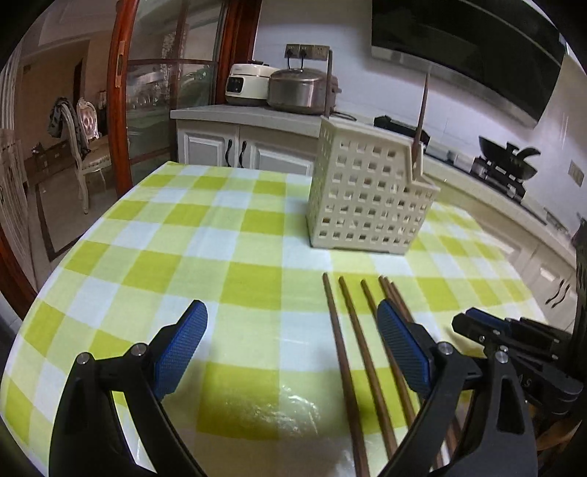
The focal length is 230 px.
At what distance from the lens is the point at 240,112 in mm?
706

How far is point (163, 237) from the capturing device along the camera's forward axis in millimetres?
252

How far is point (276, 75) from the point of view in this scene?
2.417 ft

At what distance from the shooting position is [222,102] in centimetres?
114.5

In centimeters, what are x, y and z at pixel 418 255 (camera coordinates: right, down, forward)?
(18.6, 2.0, 29.8)

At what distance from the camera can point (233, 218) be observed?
30.6cm

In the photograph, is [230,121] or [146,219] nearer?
[146,219]

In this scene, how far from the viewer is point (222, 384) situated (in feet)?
0.444

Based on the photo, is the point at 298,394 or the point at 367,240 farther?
the point at 367,240

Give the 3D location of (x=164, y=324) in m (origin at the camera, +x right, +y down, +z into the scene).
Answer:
(-0.111, 0.071, 0.164)

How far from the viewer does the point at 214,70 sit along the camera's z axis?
1.031 meters

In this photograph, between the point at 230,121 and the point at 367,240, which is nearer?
the point at 367,240

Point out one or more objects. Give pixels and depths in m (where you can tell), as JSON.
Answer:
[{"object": "checked tablecloth", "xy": [219, 257], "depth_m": 0.242}, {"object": "chair", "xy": [88, 118]}, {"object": "cream perforated utensil basket", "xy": [371, 198], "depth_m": 0.234}, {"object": "kitchen counter", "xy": [256, 113], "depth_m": 0.662}, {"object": "glass door", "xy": [154, 109]}]

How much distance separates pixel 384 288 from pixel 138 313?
253 millimetres

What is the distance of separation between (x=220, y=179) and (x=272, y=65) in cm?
111.0

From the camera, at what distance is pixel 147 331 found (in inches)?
6.05

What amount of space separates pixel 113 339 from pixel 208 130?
0.849 metres

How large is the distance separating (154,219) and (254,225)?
148 millimetres
